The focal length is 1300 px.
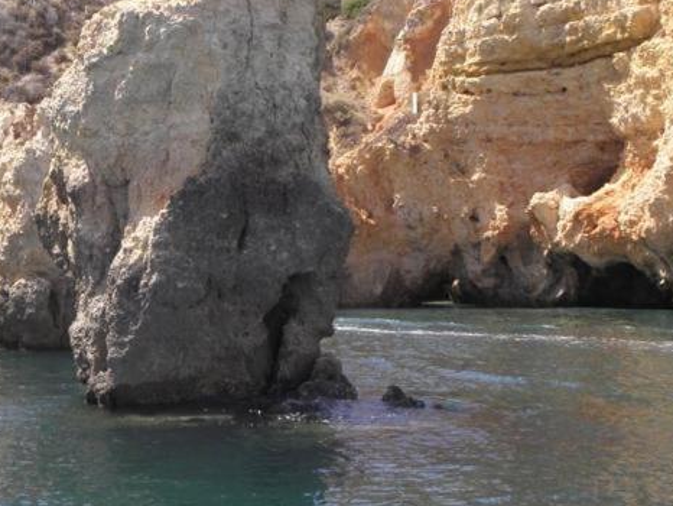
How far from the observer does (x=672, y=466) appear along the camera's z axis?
15.4 metres

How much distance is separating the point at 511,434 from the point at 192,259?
4.95 m

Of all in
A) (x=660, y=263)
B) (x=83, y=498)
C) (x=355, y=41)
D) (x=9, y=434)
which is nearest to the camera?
(x=83, y=498)

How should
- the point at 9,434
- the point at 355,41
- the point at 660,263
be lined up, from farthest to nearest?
the point at 355,41, the point at 660,263, the point at 9,434

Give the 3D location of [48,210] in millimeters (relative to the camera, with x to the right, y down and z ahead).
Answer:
(-4779, -700, 21248)

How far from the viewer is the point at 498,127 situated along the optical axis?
47.7 m

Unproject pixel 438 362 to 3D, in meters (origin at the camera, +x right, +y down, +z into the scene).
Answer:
(2.04, 2.18, 26.59)

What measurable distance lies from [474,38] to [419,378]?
1063 inches

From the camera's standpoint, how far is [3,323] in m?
29.9

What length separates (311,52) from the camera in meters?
19.9

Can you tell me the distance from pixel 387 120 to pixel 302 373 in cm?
3484

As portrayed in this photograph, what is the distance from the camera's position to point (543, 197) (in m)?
44.7

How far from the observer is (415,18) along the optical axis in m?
57.6

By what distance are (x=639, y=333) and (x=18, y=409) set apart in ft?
58.0

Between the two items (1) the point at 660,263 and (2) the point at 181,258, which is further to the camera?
(1) the point at 660,263

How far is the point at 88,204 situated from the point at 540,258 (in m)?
29.8

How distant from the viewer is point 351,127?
56.9 meters

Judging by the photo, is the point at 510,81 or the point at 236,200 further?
the point at 510,81

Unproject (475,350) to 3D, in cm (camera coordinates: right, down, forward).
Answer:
(304, 212, 2893)

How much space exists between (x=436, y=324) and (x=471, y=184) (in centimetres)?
1193

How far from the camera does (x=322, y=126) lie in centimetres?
2012

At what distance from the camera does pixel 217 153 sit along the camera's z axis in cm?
1860
